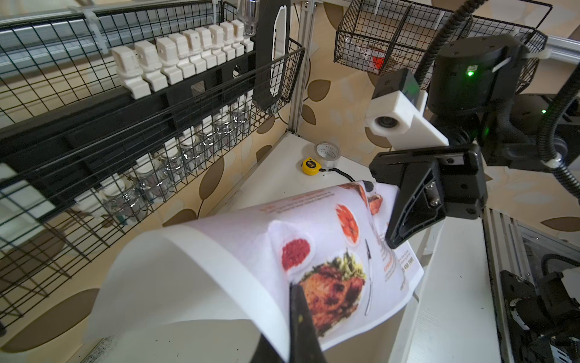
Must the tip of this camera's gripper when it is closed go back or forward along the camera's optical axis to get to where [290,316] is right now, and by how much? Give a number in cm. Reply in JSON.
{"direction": "back", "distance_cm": 2.2}

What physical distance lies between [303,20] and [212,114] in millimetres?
559

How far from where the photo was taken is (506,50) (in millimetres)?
197

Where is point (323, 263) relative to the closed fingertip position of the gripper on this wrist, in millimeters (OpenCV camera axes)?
(20, -6, 24)

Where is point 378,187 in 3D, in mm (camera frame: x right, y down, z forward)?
(84, 5, 191)

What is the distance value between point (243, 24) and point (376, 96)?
152 millimetres

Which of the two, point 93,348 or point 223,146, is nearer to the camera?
point 223,146

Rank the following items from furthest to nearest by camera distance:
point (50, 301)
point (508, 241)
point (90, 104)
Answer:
point (508, 241), point (50, 301), point (90, 104)

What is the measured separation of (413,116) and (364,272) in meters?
0.148

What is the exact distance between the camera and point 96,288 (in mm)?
358

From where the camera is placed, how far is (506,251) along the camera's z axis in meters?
0.576

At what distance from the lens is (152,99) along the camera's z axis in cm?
15.3

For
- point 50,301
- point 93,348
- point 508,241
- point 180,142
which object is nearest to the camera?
point 180,142

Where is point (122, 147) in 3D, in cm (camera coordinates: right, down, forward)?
(-12.2, -2.3, 14.7)

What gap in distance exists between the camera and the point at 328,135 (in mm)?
833

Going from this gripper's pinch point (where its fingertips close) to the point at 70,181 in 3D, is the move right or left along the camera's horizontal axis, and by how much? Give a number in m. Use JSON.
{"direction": "left", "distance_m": 0.142}

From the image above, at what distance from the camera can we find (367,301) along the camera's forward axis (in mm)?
140

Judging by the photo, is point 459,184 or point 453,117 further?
point 453,117

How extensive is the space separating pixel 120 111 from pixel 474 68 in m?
0.320

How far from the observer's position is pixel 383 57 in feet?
1.515

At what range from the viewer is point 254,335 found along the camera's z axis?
400 mm

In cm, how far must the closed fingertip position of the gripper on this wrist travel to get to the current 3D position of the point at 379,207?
12.4

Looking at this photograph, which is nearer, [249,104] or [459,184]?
[459,184]

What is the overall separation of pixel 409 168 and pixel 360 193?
3.44 inches

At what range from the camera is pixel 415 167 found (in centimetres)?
21.4

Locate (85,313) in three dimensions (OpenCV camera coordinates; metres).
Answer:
(-0.361, 0.218, 0.356)

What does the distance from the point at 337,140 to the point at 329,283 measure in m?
0.757
